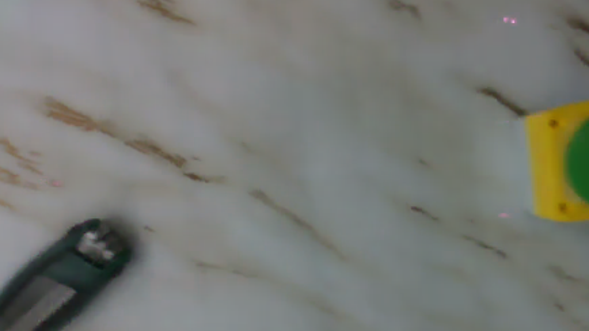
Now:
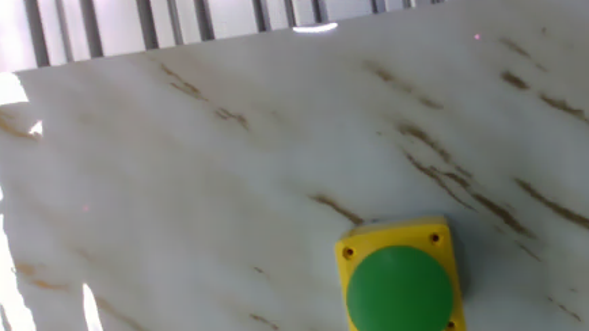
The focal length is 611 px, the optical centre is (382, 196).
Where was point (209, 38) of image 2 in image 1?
out of view
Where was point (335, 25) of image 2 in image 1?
out of view
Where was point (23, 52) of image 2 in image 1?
out of view
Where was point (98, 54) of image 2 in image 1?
out of view
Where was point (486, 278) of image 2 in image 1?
out of view
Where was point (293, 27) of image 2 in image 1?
out of view
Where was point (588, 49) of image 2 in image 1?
out of view
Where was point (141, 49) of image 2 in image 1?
out of view
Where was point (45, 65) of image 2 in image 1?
out of view
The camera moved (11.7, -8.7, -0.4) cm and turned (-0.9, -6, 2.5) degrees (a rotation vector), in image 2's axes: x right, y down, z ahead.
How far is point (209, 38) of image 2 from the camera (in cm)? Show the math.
Same point in image 1: out of view, so can't triangulate
Depth by eye ≈ 42.4 cm
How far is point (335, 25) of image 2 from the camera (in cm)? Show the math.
Same point in image 1: out of view, so can't triangulate
Depth by eye ≈ 41.6 cm
